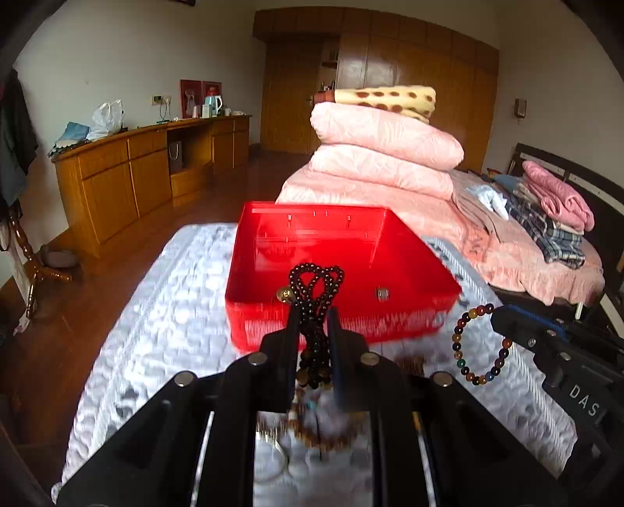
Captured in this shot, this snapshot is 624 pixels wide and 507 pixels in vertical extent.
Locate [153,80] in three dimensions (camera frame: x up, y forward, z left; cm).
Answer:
(158.2, 134.3, 144.3)

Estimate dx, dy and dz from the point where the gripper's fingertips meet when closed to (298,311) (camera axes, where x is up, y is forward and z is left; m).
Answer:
(0.008, -0.018, 0.007)

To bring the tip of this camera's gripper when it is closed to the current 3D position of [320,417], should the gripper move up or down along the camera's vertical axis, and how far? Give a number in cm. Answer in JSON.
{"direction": "down", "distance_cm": 10.4}

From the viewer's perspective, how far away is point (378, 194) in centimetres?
86.5

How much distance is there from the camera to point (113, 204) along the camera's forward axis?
1.07 m

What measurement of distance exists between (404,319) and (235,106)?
358.0 centimetres

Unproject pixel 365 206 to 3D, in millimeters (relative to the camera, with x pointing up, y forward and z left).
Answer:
(85, 401, -89)

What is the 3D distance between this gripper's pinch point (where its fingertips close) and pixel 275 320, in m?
0.07

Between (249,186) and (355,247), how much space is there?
2.02m

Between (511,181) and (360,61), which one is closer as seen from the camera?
(511,181)

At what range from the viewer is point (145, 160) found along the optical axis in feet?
4.06

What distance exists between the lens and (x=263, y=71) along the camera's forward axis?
3136 mm

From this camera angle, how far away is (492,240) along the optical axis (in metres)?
0.72

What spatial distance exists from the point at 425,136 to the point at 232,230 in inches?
32.51

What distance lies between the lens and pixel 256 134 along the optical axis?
3625mm

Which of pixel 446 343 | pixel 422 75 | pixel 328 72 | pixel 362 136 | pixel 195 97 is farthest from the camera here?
pixel 328 72

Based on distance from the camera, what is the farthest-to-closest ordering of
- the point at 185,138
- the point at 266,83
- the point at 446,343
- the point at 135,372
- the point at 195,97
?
the point at 266,83 → the point at 195,97 → the point at 185,138 → the point at 446,343 → the point at 135,372

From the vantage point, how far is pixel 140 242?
1255mm

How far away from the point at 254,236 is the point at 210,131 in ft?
6.80

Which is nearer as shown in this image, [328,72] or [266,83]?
[328,72]

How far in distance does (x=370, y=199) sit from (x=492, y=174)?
78.96 inches

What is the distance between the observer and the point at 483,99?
2.23 meters

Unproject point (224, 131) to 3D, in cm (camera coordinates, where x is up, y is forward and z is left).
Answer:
(128.3, 210.4, 91.3)

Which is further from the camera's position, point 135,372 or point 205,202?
point 205,202

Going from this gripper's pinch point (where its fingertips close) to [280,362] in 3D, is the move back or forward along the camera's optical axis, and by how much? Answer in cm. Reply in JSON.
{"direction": "back", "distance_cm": 5.4}

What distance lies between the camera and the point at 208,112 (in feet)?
5.95

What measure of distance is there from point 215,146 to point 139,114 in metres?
0.86
